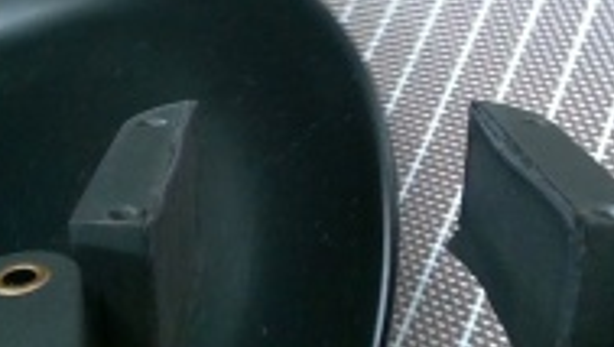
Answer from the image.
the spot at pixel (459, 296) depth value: 15.5 cm
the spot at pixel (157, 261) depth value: 7.3 cm
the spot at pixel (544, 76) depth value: 17.1 cm
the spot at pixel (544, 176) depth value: 8.0 cm
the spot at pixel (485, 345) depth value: 14.8 cm
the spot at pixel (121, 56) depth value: 21.3 cm
